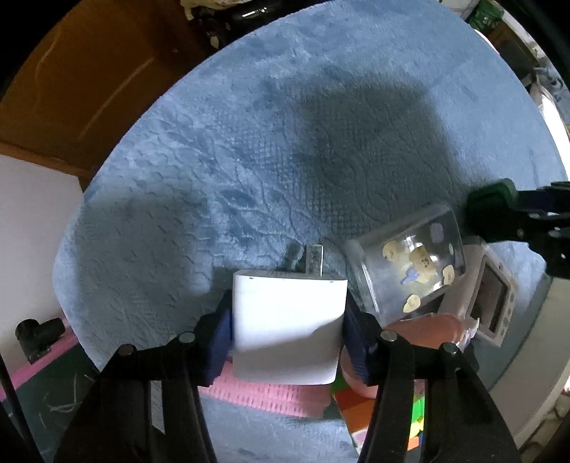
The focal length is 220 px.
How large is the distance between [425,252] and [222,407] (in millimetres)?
162

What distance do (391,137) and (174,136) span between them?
0.137 m

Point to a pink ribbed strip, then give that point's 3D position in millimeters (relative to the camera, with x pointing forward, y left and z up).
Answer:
[271,395], at (98, 8, -87)

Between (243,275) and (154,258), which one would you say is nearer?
(243,275)

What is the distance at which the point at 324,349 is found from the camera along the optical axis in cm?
8.9

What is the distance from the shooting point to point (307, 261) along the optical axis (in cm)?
10.9

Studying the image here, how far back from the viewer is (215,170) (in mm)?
116

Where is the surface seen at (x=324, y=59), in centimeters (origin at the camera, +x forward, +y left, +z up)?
(11.4, -2.7, 12.6)

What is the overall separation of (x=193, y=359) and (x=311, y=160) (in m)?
0.111

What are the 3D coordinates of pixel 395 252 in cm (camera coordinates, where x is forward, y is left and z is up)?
(8.9, -4.9, -0.6)

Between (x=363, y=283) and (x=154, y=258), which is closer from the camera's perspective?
(x=363, y=283)

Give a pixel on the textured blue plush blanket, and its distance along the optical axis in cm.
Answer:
(285,142), 11.5 cm

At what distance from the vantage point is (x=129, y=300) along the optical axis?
4.65 inches

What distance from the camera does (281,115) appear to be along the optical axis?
115 mm

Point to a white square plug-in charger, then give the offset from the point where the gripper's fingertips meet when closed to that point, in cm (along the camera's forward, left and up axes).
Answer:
(289,321), offset (-4.1, -0.2, -0.1)

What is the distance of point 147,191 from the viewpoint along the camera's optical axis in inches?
4.62

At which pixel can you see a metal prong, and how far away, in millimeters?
[314,259], 108 millimeters

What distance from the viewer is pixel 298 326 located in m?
0.090

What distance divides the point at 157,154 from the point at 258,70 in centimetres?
8.7

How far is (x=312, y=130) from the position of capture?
0.115 m
